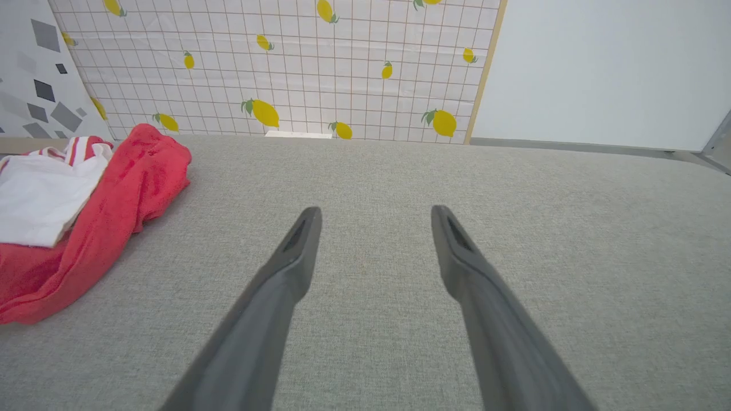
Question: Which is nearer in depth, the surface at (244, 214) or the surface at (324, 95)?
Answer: The surface at (244, 214).

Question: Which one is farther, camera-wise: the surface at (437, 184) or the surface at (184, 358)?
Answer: The surface at (437, 184).

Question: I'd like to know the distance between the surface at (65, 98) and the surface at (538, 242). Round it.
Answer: 53 inches.

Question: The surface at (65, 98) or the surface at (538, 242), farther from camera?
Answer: The surface at (65, 98).

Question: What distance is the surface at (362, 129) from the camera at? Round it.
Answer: 37 inches.

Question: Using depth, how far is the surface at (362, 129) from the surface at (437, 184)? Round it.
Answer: 26 inches.

